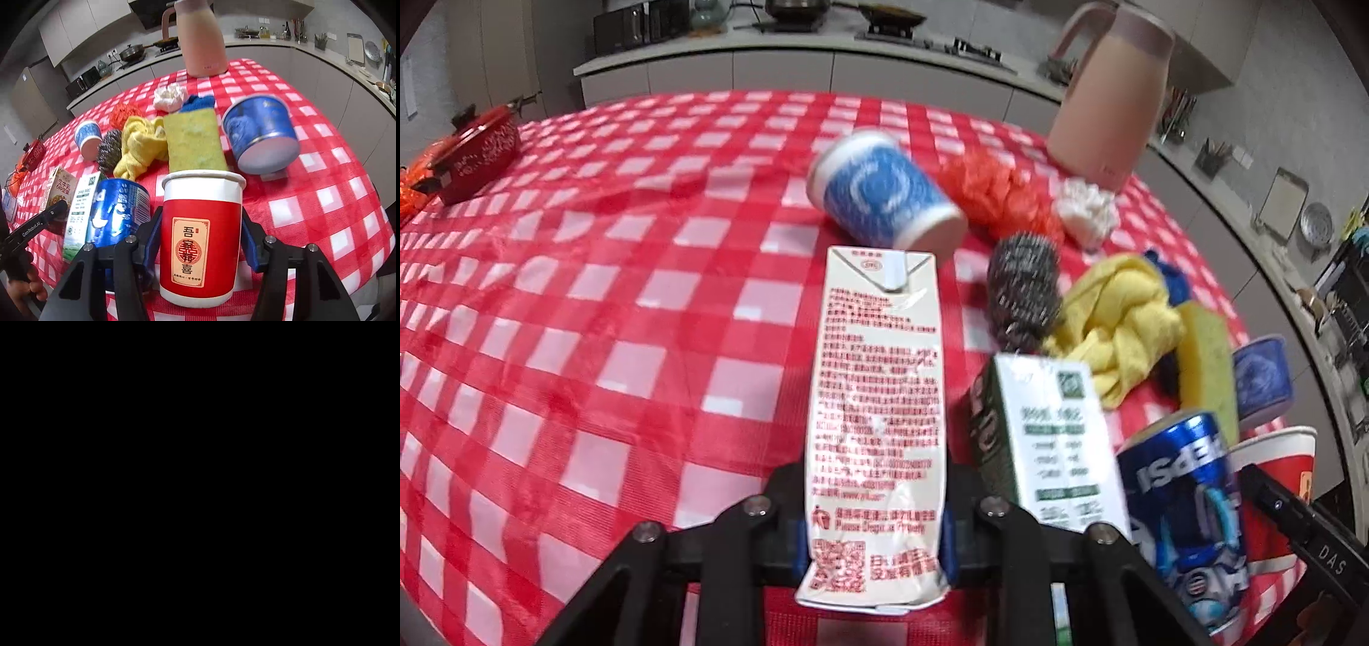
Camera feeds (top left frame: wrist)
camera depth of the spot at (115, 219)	10.7 centimetres
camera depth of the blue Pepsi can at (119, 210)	11.3 centimetres
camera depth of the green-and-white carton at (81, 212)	14.6 centimetres
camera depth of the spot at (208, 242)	7.8 centimetres
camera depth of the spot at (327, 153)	16.0 centimetres
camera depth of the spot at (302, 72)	116.3 centimetres
